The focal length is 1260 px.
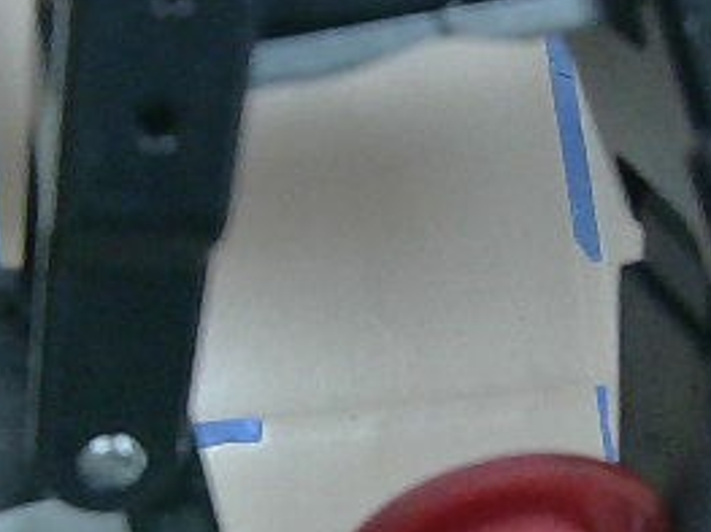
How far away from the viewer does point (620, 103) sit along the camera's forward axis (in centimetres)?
11.9

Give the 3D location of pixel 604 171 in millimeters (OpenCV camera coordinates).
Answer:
(102, -39, 516)

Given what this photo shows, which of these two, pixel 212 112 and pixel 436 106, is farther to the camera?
pixel 436 106

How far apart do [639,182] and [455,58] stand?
0.42 m

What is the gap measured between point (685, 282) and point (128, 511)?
0.197 feet

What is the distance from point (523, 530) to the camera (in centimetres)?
12.9

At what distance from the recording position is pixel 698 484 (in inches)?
5.11

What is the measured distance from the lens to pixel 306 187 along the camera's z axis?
20.46 inches

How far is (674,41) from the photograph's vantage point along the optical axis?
0.340 ft

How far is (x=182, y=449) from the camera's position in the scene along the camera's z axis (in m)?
0.11

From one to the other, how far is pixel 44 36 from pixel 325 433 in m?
0.40

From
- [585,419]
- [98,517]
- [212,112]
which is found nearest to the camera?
[212,112]

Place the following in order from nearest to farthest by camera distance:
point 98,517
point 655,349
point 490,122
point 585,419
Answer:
point 98,517 → point 655,349 → point 585,419 → point 490,122

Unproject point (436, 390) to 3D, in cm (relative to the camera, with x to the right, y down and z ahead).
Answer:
(3.2, 4.9, 49.3)

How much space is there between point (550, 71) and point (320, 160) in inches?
4.04

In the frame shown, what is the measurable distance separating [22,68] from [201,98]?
469 mm

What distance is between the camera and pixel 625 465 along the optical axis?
0.486 feet

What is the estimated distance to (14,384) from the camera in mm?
110

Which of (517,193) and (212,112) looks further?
(517,193)

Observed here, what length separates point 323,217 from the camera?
51.6cm

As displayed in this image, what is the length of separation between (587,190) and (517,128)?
1.53 inches

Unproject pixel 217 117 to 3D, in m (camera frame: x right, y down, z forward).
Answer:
(-0.010, -0.011, 0.095)

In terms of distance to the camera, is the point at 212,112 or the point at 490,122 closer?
the point at 212,112
